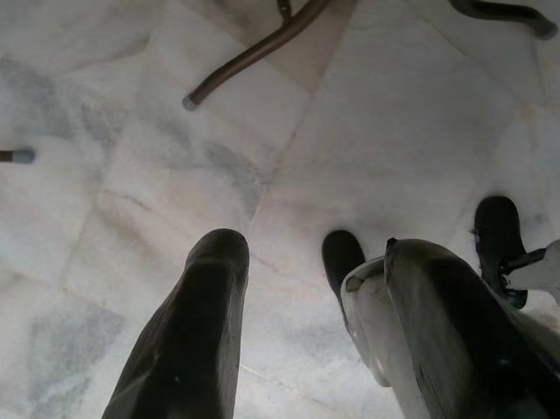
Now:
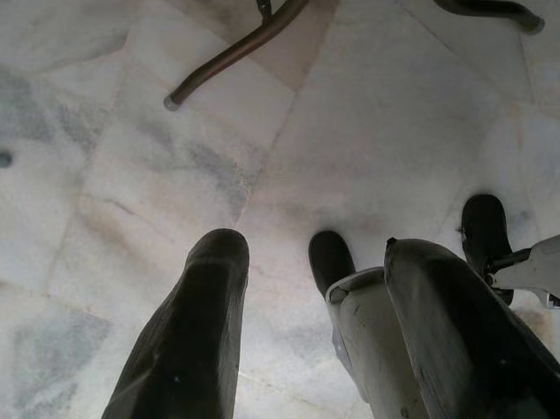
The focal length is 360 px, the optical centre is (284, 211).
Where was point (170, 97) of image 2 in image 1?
[189, 97]
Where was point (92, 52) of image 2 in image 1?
[115, 54]
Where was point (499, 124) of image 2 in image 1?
[512, 127]
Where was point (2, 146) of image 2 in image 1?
[26, 143]
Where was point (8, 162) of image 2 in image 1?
[31, 158]
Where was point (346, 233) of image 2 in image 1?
[359, 233]
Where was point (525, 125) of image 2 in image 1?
[539, 129]
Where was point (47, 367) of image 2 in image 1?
[61, 360]
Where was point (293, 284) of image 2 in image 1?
[305, 282]
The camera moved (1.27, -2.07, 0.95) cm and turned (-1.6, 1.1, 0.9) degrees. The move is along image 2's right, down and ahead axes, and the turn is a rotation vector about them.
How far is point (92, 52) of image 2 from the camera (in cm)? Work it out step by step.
In image 1: (115, 54)
Lens distortion: small
Without the rotation = (115, 54) rotated by (1.6, -1.1, -0.9) degrees = (102, 43)
Parallax in x = 102 - 92 = 10 px
Pixels from centre = 102 - 284 = -182 px
Depth = (focal length * move right - pixels from centre * move ahead) / parallax = (360 * 1.27 - (-182) * 0.95) / 10 = (457.2 - (-172.9)) / 10 = 630.1 / 10 = 63.0 cm
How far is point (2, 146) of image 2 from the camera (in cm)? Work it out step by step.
In image 1: (26, 143)
Lens distortion: small
Without the rotation = (26, 143) rotated by (1.6, -1.1, -0.9) degrees = (13, 136)
Parallax in x = 13 - 2 = 11 px
Pixels from centre = 13 - 284 = -271 px
Depth = (focal length * move right - pixels from centre * move ahead) / parallax = (360 * 1.27 - (-271) * 0.95) / 11 = (457.2 - (-257.45)) / 11 = 714.65 / 11 = 65.0 cm
